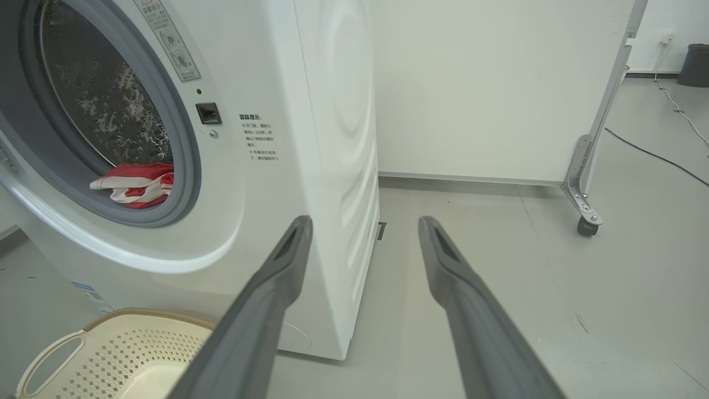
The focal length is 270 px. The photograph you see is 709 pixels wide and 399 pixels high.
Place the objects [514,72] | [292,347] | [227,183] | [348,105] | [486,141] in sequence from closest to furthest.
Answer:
1. [227,183]
2. [348,105]
3. [292,347]
4. [514,72]
5. [486,141]

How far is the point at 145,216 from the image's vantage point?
40.0 cm

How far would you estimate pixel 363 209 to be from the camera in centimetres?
60.6

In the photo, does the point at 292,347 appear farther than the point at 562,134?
No

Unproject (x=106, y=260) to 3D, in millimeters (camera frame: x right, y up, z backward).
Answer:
(-430, -74, -468)

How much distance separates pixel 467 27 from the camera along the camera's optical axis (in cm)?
68.1

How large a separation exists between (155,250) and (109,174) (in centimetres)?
15.0

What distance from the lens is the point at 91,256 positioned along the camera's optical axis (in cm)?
47.6

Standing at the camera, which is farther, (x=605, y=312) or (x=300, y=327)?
(x=605, y=312)

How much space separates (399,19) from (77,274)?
3.120 feet

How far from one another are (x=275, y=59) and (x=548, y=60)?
783 mm

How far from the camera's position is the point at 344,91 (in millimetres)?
410

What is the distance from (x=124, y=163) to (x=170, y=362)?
39.9 centimetres

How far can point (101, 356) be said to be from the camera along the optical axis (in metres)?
0.484

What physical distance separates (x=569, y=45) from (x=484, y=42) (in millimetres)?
205

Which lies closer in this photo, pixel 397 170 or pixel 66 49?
pixel 66 49

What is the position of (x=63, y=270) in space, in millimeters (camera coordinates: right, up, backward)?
(-593, -109, -542)

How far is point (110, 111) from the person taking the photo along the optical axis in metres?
0.420

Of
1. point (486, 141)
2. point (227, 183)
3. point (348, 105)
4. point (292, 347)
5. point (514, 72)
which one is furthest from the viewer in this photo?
point (486, 141)

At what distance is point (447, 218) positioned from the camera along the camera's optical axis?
872mm

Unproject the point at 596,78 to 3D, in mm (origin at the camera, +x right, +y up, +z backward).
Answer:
(643, 364, -676)

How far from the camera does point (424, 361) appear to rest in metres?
0.519

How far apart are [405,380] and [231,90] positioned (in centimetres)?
52.7
